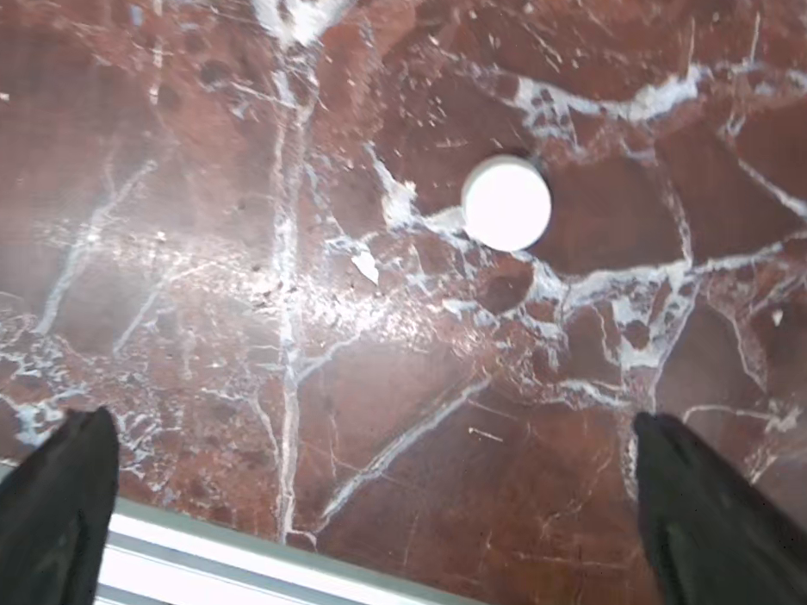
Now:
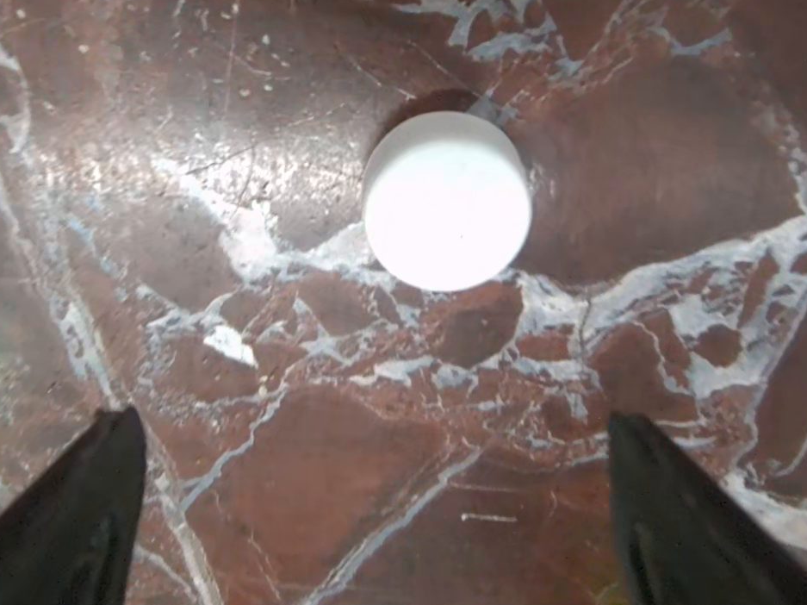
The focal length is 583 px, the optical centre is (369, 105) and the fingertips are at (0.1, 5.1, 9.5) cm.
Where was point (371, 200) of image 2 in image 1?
[468, 195]
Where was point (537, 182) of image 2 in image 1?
[553, 206]
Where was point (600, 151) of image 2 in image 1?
[586, 197]
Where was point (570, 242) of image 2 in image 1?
[564, 246]
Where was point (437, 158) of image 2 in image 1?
[507, 171]
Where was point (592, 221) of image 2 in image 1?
[578, 236]
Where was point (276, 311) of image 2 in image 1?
[399, 250]
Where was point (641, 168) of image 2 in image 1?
[605, 212]
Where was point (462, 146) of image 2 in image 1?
[521, 169]
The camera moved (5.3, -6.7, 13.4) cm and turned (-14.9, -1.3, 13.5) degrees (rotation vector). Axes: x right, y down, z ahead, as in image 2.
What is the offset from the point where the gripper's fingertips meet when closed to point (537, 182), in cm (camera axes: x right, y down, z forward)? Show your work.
Same point in image 1: (553, 206)
Lens distortion: small
With the camera's turn undone = (553, 206) rotated by (14.9, 1.3, -13.5) degrees = (568, 7)
Disparity in y = 7 - 182 = -175 px
Pixels from centre = 7 - 105 = -98 px
Depth = (focal length * move down - pixels from centre * move ahead) / disparity = (583 * (-6.7) - (-98) * 13.4) / (-175) = (-3906.1 - (-1313.2)) / (-175) = -2592.9 / (-175) = 14.8 cm
Right of the camera: about 4.3 cm
Down from the camera: about 1.8 cm
From the fingertips = (right, down, depth) - fingertips = (4.3, 1.8, 14.8) - (0.1, 5.1, 9.5) = (4.2, -3.3, 5.3) cm
Between the fingers? no
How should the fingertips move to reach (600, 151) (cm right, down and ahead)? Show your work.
Same point in image 1: (586, 197)
Lens distortion: small
With the camera's turn undone = (586, 197) rotated by (14.9, 1.3, -13.5) degrees = (600, -10)
Disparity in y = -10 - 151 = -161 px
Pixels from centre = -10 - 105 = -115 px
Depth = (focal length * move down - pixels from centre * move ahead) / disparity = (583 * (-6.7) - (-115) * 13.4) / (-161) = (-3906.1 - (-1541)) / (-161) = -2365.1 / (-161) = 14.7 cm
Right of the camera = (x - centre x) * depth / focal length = (600 - 369) * 14.7 / 583 = 5.8 cm
Down from the camera = (y - centre y) * depth / focal length = (151 - 105) * 14.7 / 583 = 1.2 cm
From the fingertips = (right, down, depth) - fingertips = (5.8, 1.2, 14.7) - (0.1, 5.1, 9.5) = (5.7, -3.9, 5.2) cm
Between the fingers? no
